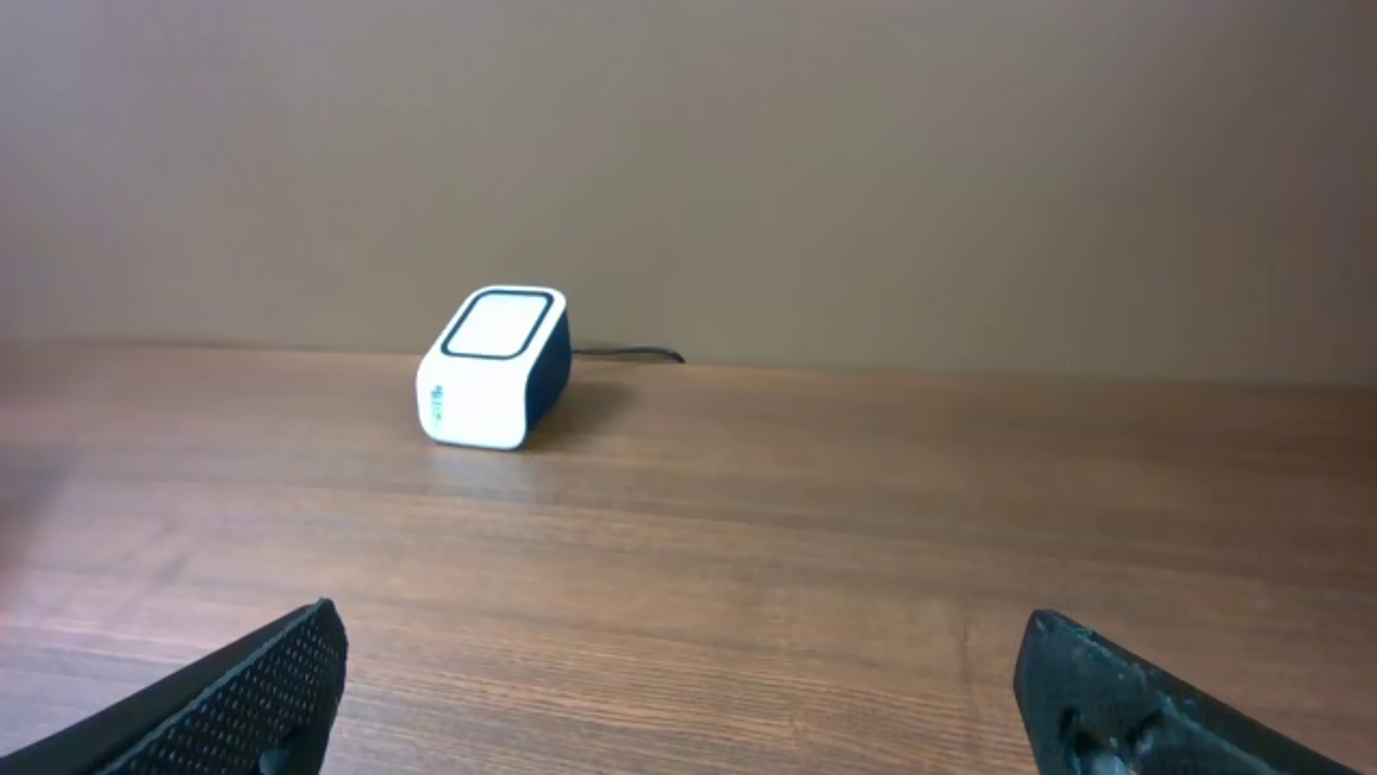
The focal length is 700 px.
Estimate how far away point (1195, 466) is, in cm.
45.7
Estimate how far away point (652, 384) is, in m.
0.606
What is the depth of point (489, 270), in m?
0.641
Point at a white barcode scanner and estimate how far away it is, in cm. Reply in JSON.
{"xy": [495, 364], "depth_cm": 50.1}
